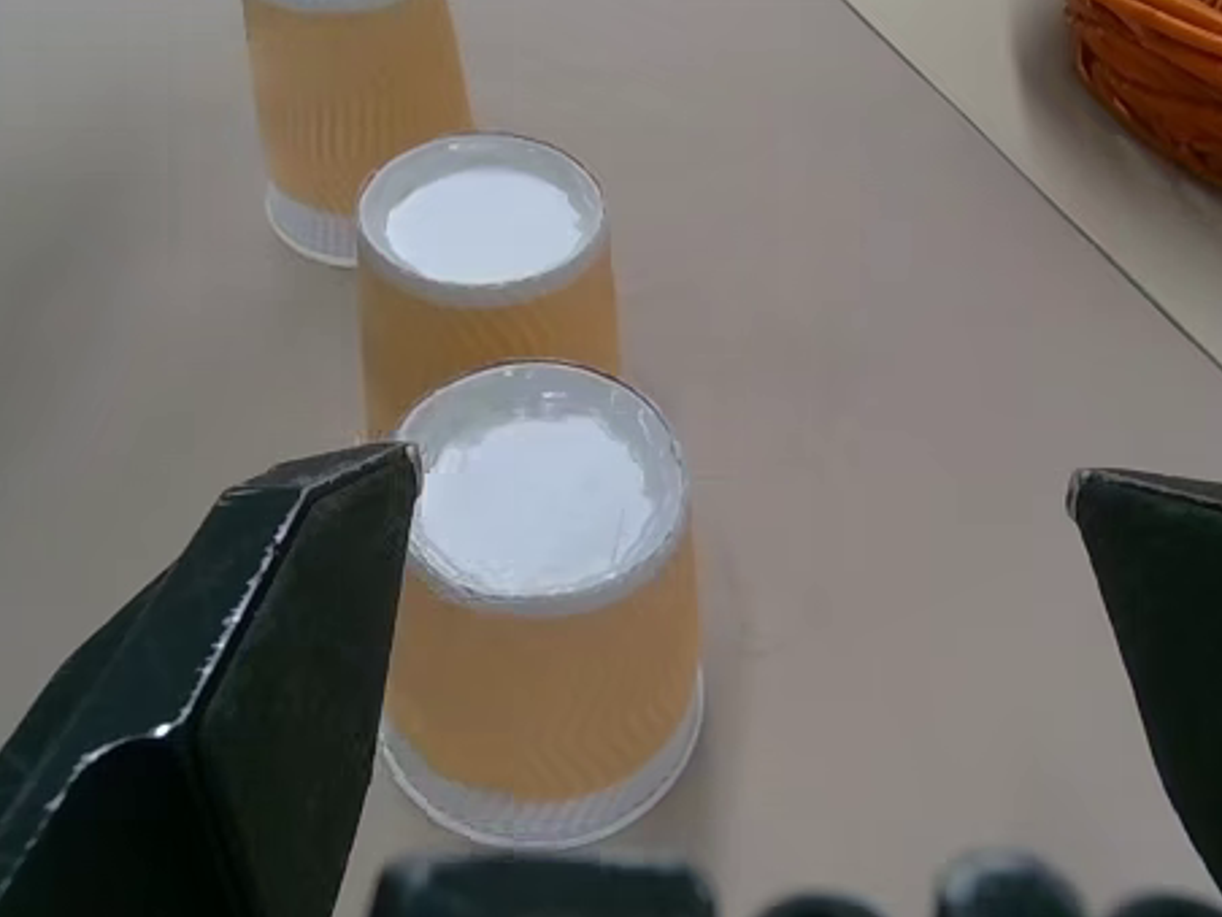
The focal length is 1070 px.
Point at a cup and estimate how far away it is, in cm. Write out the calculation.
Position in the image: (352, 44)
Opposite edges: (256, 94), (460, 69)
Size in the image = √((460 - 256)² + (94 - 69)²) = 206 px
Physical size ≈ 6.0 cm
Distance = focal length · physical size / size in the image = 1070 · 6.0 / 206 = 31.2 cm
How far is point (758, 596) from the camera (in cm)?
26.5
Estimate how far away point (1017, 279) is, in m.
0.354
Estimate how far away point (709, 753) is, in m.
0.237
